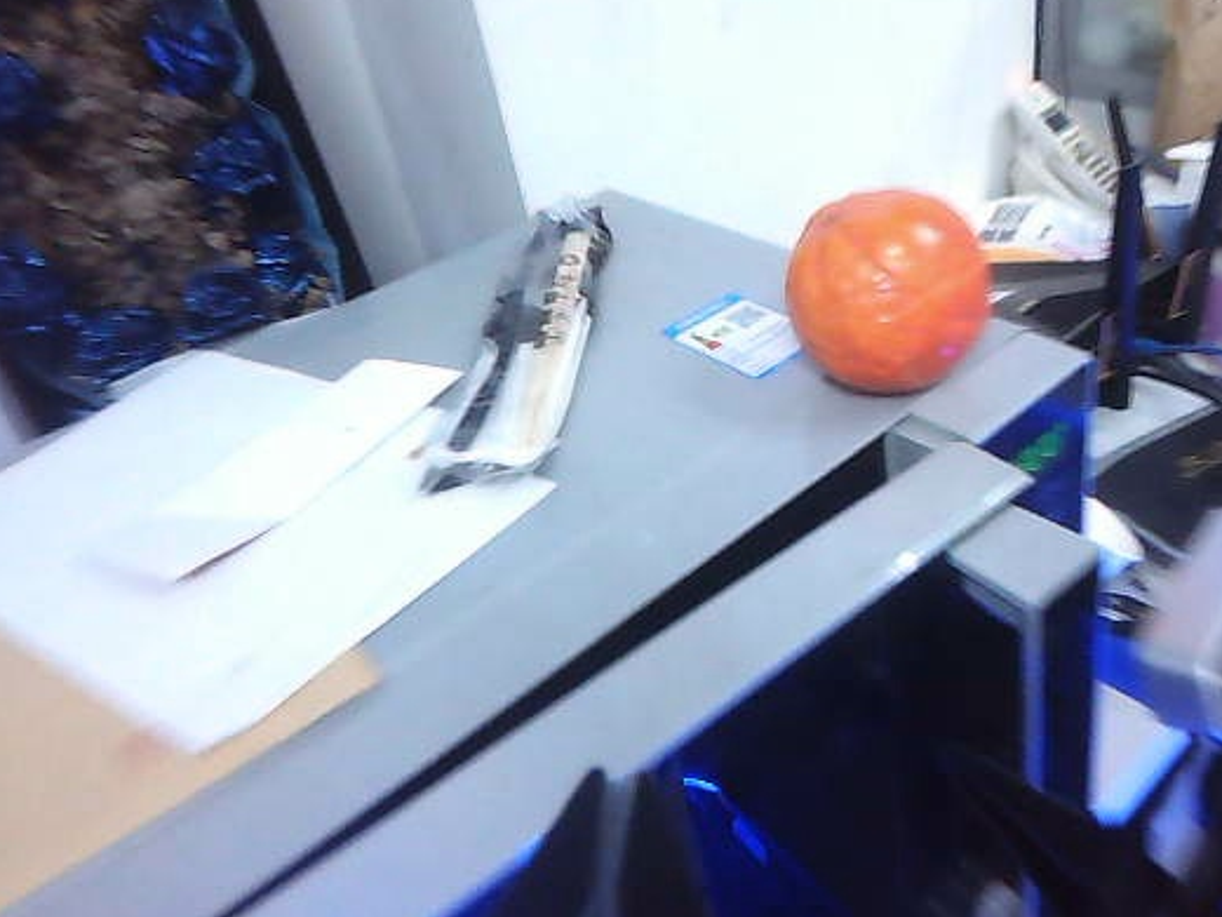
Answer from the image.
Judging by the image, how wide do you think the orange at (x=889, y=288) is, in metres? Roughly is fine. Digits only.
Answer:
0.07
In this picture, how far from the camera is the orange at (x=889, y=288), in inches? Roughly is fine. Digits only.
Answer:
14
